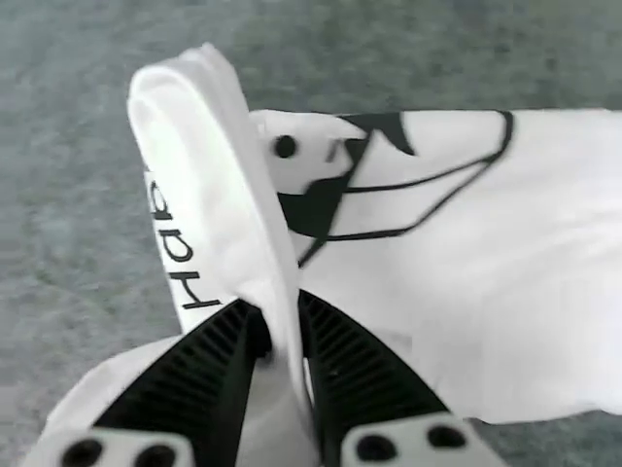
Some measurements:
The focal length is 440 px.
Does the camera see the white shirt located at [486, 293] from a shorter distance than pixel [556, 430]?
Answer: yes
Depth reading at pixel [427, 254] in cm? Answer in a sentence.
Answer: The depth is 17.7 cm.
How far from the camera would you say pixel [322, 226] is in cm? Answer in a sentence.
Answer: I'd estimate 17.5 cm.
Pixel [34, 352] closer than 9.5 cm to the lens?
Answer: no
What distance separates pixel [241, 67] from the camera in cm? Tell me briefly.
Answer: Somewhere near 17.3 cm.
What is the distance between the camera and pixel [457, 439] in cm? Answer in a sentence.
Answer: Pixel [457, 439] sits about 7.6 cm away.
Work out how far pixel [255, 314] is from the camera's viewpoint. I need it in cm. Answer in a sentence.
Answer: It's about 11.9 cm away.
